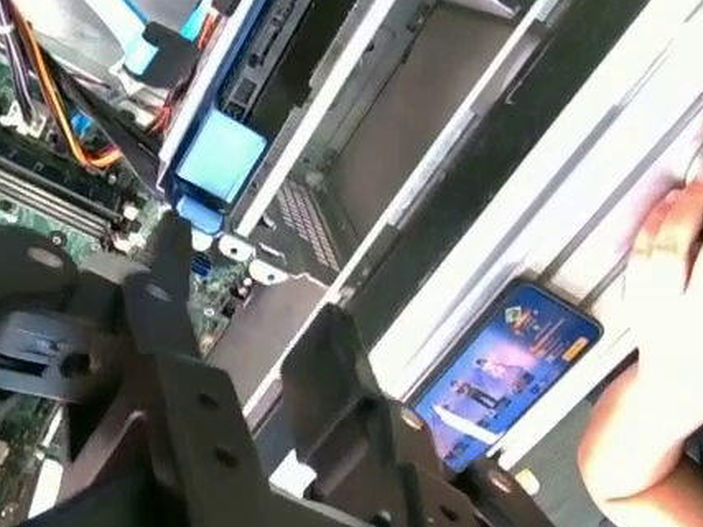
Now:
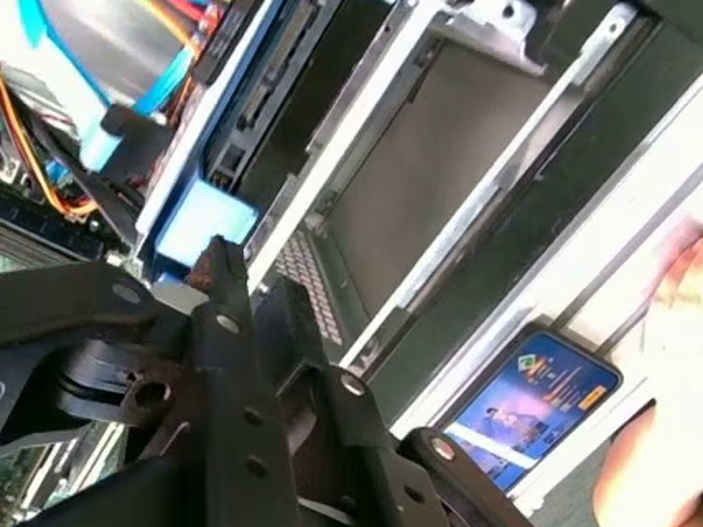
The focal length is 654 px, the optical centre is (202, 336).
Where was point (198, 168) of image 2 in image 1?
[214, 101]
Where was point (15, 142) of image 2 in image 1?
[45, 94]
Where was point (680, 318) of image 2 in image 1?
[658, 267]
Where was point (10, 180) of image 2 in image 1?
[37, 134]
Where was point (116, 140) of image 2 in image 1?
[154, 49]
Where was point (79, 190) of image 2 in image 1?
[102, 141]
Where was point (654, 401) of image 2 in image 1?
[636, 352]
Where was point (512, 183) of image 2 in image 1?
[486, 109]
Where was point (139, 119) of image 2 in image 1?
[172, 34]
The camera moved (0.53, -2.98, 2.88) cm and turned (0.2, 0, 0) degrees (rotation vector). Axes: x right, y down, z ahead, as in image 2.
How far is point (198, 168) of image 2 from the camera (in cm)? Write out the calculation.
Match in image 1: (214, 101)
Lens distortion: small
Without the rotation = (214, 101) rotated by (-0.2, 0, 0) degrees = (214, 104)
Shift in y = 104 - 168 = -64 px
Pixels from centre = 104 - 336 = -232 px
Depth = (focal length × move down - pixels from centre × move ahead) / shift = (654 × (-2.98) - (-232) × 2.88) / (-64) = (-1948.92 - (-668.16)) / (-64) = -1280.76 / (-64) = 20.0 cm
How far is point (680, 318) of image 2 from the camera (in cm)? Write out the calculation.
Match in image 1: (658, 267)
Lens distortion: too large to triangulate
Depth by eye ≈ 36.7 cm
